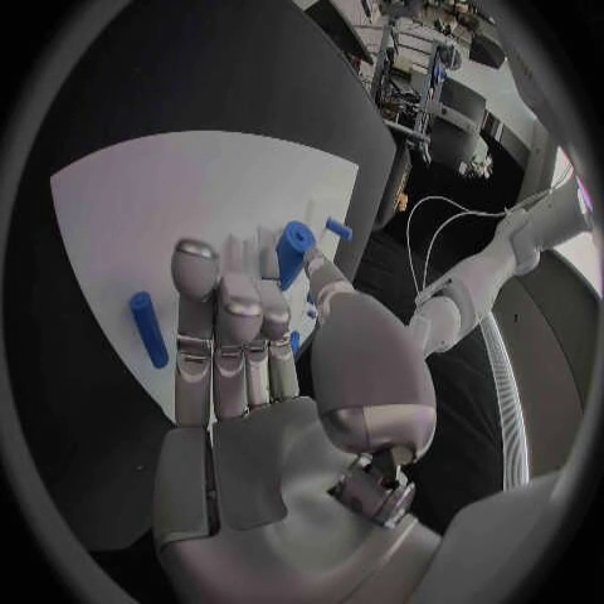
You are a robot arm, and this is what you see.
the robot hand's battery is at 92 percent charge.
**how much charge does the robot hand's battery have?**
92 percent

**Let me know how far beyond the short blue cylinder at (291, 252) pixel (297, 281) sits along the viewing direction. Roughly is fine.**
4 inches

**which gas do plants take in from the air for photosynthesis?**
carbon dioxide

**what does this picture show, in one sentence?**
a robotic hand seen from its wrist, reaching over a pale surface with blue cylindrical objects on it.

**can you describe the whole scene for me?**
a grey robotic hand with jointed fingers reaches over a pale, curved-edge surface with several blue cylindrical pieces on it. another robot arm with thin white cables is on the right, and there's a cluttered area with equipment in the background. the view is round and dark at the edges, like a fisheye lens.

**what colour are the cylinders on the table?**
blue

